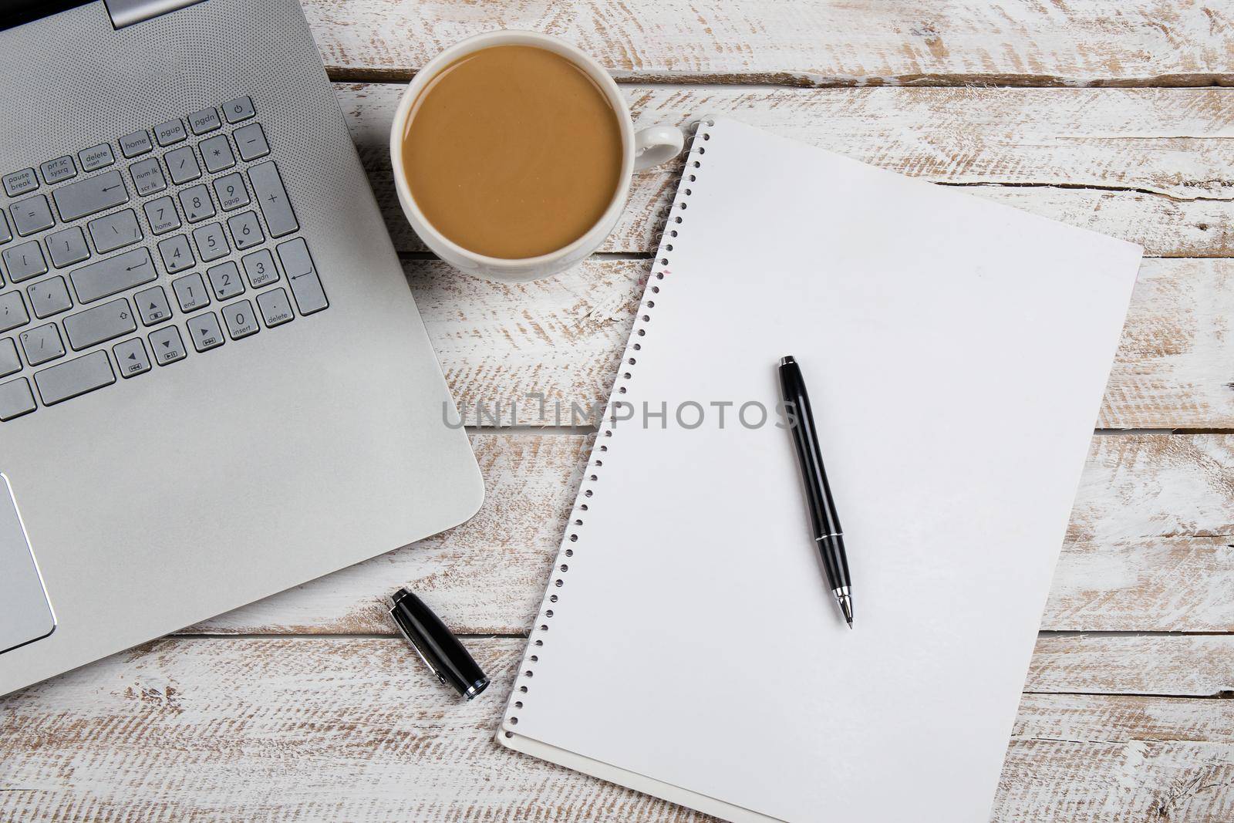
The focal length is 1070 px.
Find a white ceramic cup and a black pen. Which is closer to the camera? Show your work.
White ceramic cup: pixel (595, 236), depth ~ 41.8 cm
Black pen: pixel (817, 484), depth ~ 49.3 cm
Depths: 41.8 < 49.3
Closer: white ceramic cup
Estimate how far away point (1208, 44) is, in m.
0.540
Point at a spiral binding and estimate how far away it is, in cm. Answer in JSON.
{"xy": [606, 433], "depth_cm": 50.6}
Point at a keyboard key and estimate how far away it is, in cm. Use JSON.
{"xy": [112, 275], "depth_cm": 45.4}
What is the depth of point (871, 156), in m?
0.535
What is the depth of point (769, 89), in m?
0.534
